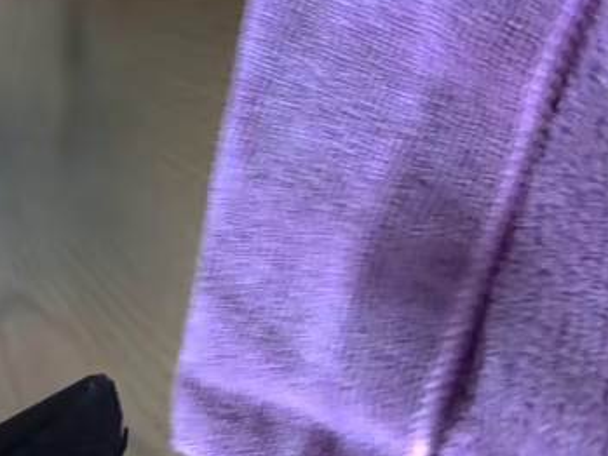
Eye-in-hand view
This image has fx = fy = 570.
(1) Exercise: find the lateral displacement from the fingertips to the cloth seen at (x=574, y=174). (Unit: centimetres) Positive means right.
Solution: +3.8
